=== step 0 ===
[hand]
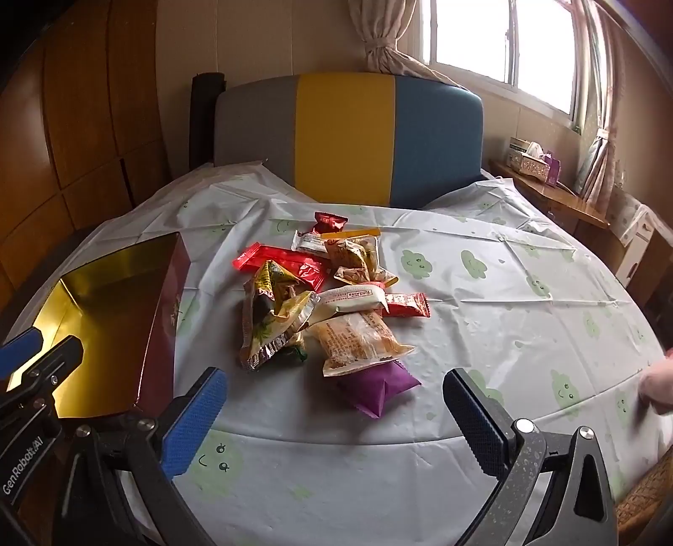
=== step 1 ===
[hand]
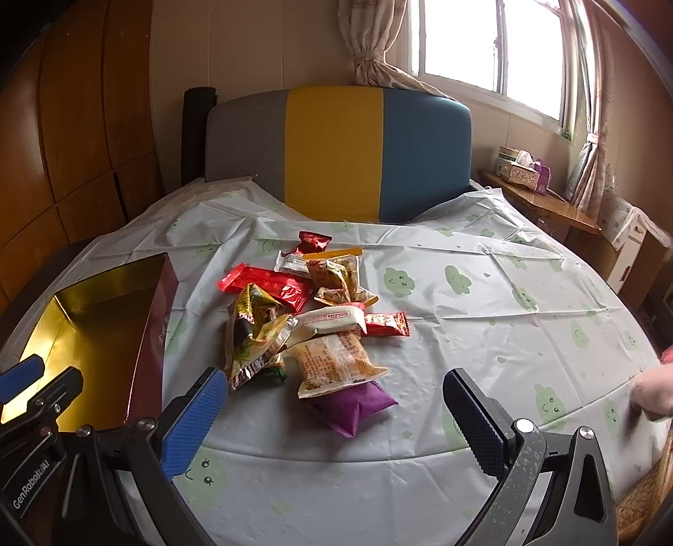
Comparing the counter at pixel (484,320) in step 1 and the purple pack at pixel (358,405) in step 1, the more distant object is the counter.
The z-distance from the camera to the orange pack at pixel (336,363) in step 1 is 20.1 cm.
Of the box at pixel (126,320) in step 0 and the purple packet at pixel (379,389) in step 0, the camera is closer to the purple packet.
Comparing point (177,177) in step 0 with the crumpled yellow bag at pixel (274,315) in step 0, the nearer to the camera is the crumpled yellow bag at pixel (274,315) in step 0.
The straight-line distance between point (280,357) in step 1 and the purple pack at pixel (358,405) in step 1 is 8.7 cm.
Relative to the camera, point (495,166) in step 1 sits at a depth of 108.9 cm.
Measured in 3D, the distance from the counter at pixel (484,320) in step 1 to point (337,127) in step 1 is 86.8 cm.
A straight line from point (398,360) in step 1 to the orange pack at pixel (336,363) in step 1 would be 8.7 cm long.
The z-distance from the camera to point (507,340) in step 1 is 27.2 cm.
